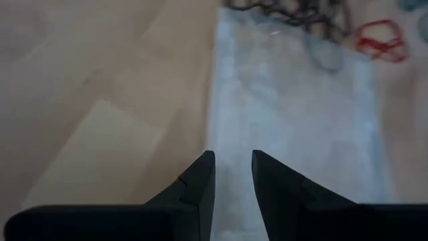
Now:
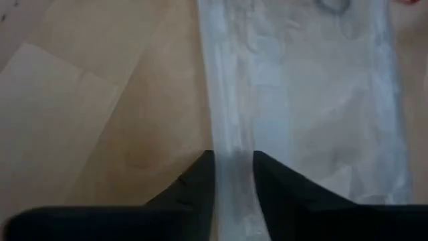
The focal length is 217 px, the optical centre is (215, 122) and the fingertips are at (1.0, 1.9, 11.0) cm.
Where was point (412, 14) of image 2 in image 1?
[397, 70]
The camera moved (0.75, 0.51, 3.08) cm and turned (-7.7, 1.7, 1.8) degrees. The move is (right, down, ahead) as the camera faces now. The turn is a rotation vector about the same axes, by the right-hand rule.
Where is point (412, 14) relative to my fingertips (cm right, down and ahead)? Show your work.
In image 1: (397, 70)
Lens distortion: small
With the camera's turn undone = (397, 70) rotated by (7.7, -1.7, -1.8) degrees = (392, 34)
Disparity in x = 392 - 412 = -20 px
Pixels from centre = 392 - 215 = 177 px
Depth = (focal length * move right - pixels from centre * move ahead) / disparity = (217 * 0.75 - 177 * 3.08) / (-20) = (162.75 - 545.16) / (-20) = -382.41 / (-20) = 19.1 cm
Right of the camera ~ 17.5 cm
Down from the camera ~ -9.6 cm
Offset = (right, down, depth) - fingertips = (17.5, -9.6, 19.1) - (1.0, 1.9, 11.0) = (16.5, -11.5, 8.1) cm
Would closing now pinch that exact spot? no
